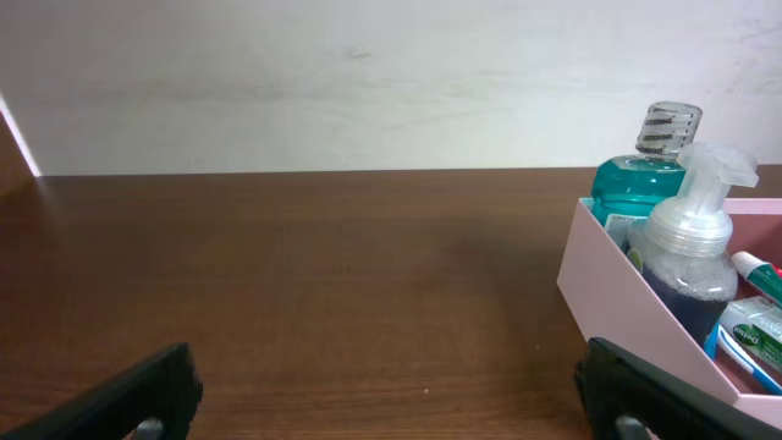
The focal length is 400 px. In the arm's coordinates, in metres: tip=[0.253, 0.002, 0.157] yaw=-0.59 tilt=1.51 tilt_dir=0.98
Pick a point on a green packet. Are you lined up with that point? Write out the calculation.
Green packet: at (750, 319)
Going straight down, the gripper lands: below the image
Gap right in the image ≈ 0.273 m
Gap up in the image ≈ 0.157 m
Image right, in the arm's axes = (cos(yaw), sin(yaw)) = (cos(-0.59), sin(-0.59)) = (0.831, -0.556)
Image up, in the arm's axes = (-sin(yaw), cos(yaw)) = (0.556, 0.831)
Move = gap right * image right + gap up * image up = 0.273 * (0.831, -0.556) + 0.157 * (0.556, 0.831) = (0.314, -0.021) m
New position = tip + move = (0.253, 0.002) + (0.314, -0.021) = (0.567, -0.019) m
Distance to move = sqrt(0.314^2 + (-0.021)^2) = 0.315 m
Lined up (within 0.02 m)? 0.315 >= 0.02, so no
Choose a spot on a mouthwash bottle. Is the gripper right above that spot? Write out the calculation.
Mouthwash bottle: at (639, 177)
Going straight down, the gripper lands: below the image
Gap right in the image ≈ 0.182 m
Gap up in the image ≈ 0.201 m
Image right, in the arm's axes = (cos(yaw), sin(yaw)) = (cos(-0.59), sin(-0.59)) = (0.831, -0.556)
Image up, in the arm's axes = (-sin(yaw), cos(yaw)) = (0.556, 0.831)
Move = gap right * image right + gap up * image up = 0.182 * (0.831, -0.556) + 0.201 * (0.556, 0.831) = (0.263, 0.066) m
New position = tip + move = (0.253, 0.002) + (0.263, 0.066) = (0.516, 0.068) m
Distance to move = sqrt(0.263^2 + 0.066^2) = 0.271 m
Lined up (within 0.02 m)? 0.271 >= 0.02, so no
